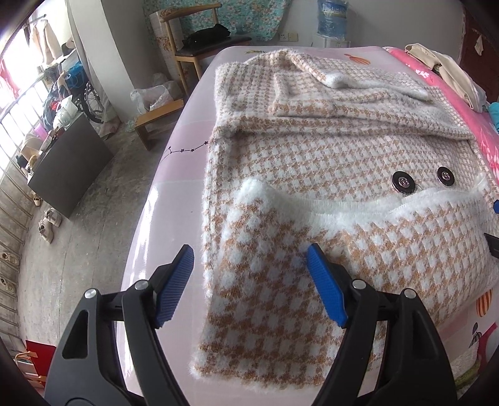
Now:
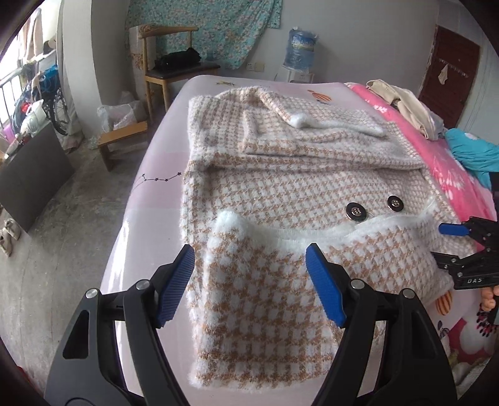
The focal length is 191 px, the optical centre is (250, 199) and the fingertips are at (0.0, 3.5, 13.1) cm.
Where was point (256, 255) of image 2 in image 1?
[282, 231]
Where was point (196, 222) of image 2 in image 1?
[220, 193]
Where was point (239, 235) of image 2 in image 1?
[263, 207]
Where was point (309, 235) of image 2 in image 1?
[349, 208]
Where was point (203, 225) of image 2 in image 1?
[228, 195]
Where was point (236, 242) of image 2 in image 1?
[259, 215]
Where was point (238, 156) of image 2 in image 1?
[267, 119]
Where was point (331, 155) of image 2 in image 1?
[373, 117]
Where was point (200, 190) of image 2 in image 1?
[226, 157]
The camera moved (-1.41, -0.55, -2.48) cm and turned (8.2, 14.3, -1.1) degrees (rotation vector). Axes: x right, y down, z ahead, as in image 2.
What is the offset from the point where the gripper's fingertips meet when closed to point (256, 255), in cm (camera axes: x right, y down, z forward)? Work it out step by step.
In image 1: (282, 231)
Lens distortion: small
Without the rotation = (282, 231) rotated by (-8.2, -14.3, 1.1) degrees = (233, 260)
Disparity in x = 233 − 256 = -23 px
Pixels from centre = 233 − 250 = -17 px
Depth = (focal length × move right − pixels from centre × move ahead) ÷ disparity = (191 × (-1.41) − (-17) × (-2.48)) ÷ (-23) = (-269.31 − 42.16) ÷ (-23) = -311.47 ÷ (-23) = 13.5 cm
Right of the camera = (x − centre x) × depth ÷ focal length = (256 − 250) × 13.5 ÷ 191 = 0.4 cm
Down from the camera = (y − centre y) × depth ÷ focal length = (255 − 199) × 13.5 ÷ 191 = 4.0 cm
From the fingertips = (right, down, depth) − fingertips = (0.4, 4.0, 13.5) − (0.0, 3.5, 13.1) = (0.4, 0.5, 0.4) cm
Between the fingers? yes
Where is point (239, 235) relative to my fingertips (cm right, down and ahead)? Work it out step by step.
In image 1: (263, 207)
Lens distortion: small
Without the rotation = (263, 207) rotated by (-8.2, -14.3, 1.1) degrees = (214, 235)
Disparity in x = 214 − 239 = -25 px
Pixels from centre = 214 − 250 = -36 px
Depth = (focal length × move right − pixels from centre × move ahead) ÷ disparity = (191 × (-1.41) − (-36) × (-2.48)) ÷ (-25) = (-269.31 − 89.28) ÷ (-25) = -358.59 ÷ (-25) = 14.3 cm
Right of the camera = (x − centre x) × depth ÷ focal length = (239 − 250) × 14.3 ÷ 191 = -0.8 cm
Down from the camera = (y − centre y) × depth ÷ focal length = (235 − 199) × 14.3 ÷ 191 = 2.7 cm
From the fingertips = (right, down, depth) − fingertips = (-0.8, 2.7, 14.3) − (0.0, 3.5, 13.1) = (-0.8, -0.8, 1.2) cm
Between the fingers? maybe
